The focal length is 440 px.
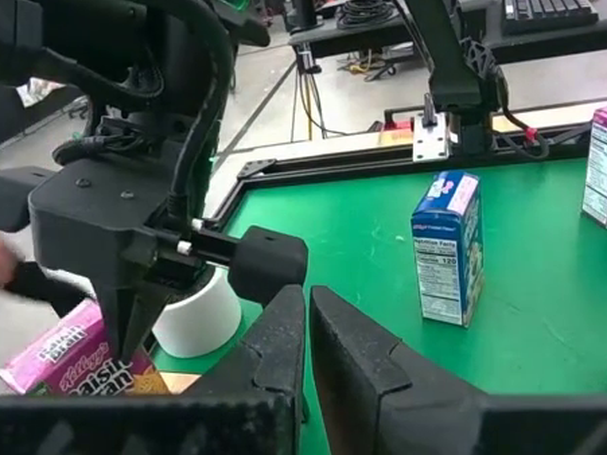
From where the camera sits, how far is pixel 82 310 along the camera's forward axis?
11.00 inches

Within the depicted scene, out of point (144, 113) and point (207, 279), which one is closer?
point (144, 113)

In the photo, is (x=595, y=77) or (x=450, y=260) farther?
(x=595, y=77)

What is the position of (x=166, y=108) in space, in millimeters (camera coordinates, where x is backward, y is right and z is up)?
(-205, -67, 57)

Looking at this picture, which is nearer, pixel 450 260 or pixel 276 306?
pixel 276 306

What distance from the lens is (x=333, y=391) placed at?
0.265ft

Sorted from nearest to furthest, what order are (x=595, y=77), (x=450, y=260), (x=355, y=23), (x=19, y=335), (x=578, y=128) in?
(x=450, y=260), (x=578, y=128), (x=355, y=23), (x=19, y=335), (x=595, y=77)

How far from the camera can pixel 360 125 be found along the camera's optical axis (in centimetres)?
304.0

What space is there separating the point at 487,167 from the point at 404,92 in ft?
9.635

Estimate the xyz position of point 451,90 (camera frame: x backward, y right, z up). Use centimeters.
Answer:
(-57.6, 18.8, 17.6)

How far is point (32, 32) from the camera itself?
0.147 meters

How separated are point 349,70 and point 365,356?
4.288 meters

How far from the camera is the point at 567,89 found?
2.756 meters

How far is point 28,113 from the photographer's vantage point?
503.5 centimetres

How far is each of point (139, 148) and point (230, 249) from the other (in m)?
0.071

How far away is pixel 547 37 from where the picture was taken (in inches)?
35.46

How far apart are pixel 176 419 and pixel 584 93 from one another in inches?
125.30

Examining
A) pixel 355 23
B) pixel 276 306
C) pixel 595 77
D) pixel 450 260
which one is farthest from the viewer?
pixel 595 77

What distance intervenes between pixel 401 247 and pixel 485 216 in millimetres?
112

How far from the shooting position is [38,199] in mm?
164

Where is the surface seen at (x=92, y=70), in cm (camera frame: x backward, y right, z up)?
(-17.9, -9.1, 6.7)

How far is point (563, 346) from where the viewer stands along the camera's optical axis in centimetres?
38.0

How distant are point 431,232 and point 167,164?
0.237m
